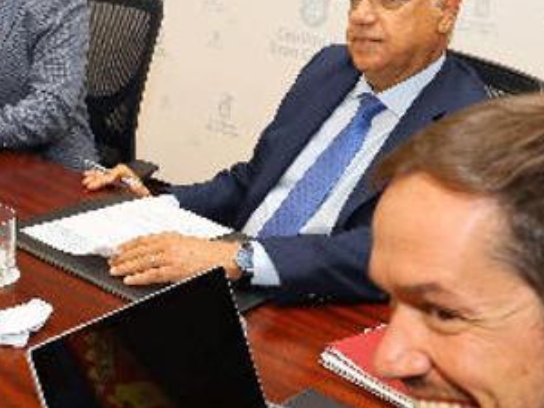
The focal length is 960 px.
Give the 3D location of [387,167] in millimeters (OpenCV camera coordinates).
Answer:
(97, -31, 876)

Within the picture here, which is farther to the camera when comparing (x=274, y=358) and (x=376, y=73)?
(x=376, y=73)

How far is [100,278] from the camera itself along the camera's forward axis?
1511 millimetres

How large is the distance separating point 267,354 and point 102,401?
1.42ft

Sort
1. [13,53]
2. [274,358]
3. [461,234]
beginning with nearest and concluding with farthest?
[461,234] < [274,358] < [13,53]

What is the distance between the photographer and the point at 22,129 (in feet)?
7.26

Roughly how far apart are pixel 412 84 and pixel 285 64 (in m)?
1.84

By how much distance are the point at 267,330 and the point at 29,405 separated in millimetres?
417

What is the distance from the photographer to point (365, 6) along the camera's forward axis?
1.98 m

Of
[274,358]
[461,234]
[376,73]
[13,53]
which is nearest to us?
[461,234]

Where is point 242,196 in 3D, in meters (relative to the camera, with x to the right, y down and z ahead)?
(-0.07, -0.02, 2.26)

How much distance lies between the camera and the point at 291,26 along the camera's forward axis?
3.78 m

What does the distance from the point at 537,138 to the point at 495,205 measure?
7 centimetres

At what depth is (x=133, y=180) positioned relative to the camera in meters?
2.02

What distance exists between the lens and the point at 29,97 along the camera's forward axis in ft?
7.78

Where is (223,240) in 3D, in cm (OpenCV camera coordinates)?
(-8, 6, 165)

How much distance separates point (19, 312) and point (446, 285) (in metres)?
0.74

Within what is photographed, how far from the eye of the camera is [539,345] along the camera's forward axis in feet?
2.55

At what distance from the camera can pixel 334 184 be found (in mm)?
2049

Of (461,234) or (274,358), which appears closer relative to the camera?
(461,234)

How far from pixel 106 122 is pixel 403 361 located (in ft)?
6.80

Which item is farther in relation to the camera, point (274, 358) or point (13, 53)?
point (13, 53)

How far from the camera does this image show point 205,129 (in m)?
4.16
